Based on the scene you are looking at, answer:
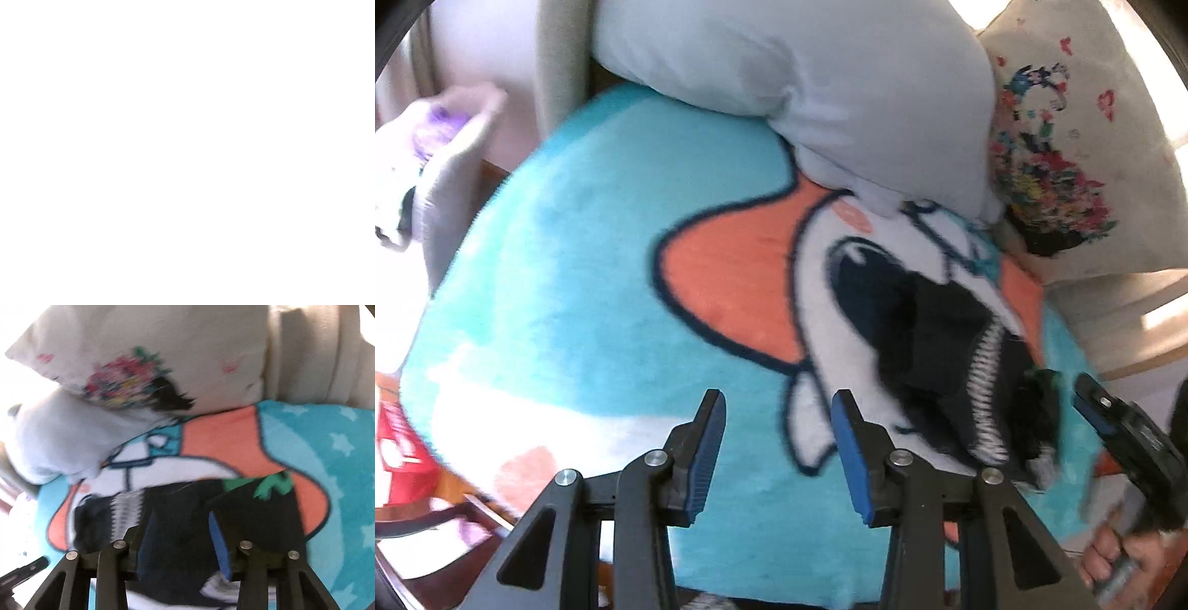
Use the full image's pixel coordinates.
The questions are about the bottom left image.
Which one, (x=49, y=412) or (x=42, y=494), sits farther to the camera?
(x=42, y=494)

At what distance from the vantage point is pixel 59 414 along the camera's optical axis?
0.679 feet

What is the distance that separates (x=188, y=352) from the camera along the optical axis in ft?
0.464

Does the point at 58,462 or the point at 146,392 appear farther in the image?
the point at 58,462

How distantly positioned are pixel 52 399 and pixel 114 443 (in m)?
0.148

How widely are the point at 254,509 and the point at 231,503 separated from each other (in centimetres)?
2.6

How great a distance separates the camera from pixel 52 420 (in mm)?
203

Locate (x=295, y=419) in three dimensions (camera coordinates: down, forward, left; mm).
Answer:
(-69, 236, -187)

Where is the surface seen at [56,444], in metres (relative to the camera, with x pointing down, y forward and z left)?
(-0.029, 0.221, 0.229)

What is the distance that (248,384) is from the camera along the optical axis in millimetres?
214

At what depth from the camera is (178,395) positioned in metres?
0.204

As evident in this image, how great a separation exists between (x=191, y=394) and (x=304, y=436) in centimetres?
19.0

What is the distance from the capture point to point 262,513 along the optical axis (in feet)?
0.503

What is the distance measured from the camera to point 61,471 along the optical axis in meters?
0.267

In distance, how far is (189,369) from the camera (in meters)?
0.163

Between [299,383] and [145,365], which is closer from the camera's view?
[145,365]
